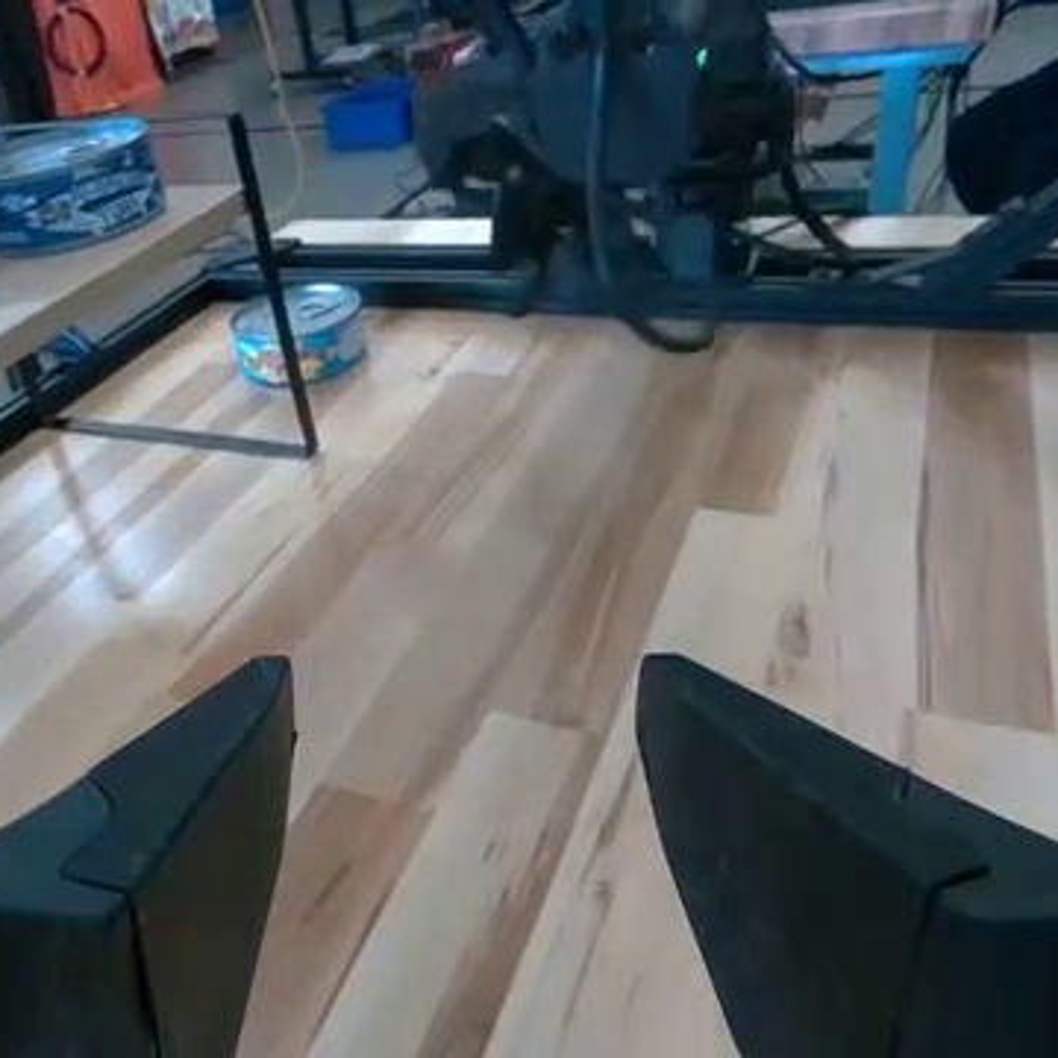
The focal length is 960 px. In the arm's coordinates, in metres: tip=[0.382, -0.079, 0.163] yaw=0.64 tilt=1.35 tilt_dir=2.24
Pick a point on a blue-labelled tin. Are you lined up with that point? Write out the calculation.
Blue-labelled tin: at (63, 186)
Where the gripper would land if it went straight down: below the image
Error right in the image ≈ -0.143 m
Error up in the image ≈ 0.320 m
Image right, in the arm's axes = (cos(yaw), sin(yaw)) = (cos(0.64), sin(0.64)) = (0.802, 0.597)
Image up, in the arm's axes = (-sin(yaw), cos(yaw)) = (-0.597, 0.802)
Move = error right · image right + error up · image up = -0.143 · (0.802, 0.597) + 0.320 · (-0.597, 0.802) = (-0.306, 0.171) m
Target = tip + move = (0.382, -0.079) + (-0.306, 0.171) = (0.076, 0.092) m
Length of the move = √((-0.306)² + 0.171²) = 0.351 m
Lined up (within 0.02 m)? 0.351 ≥ 0.02, so no
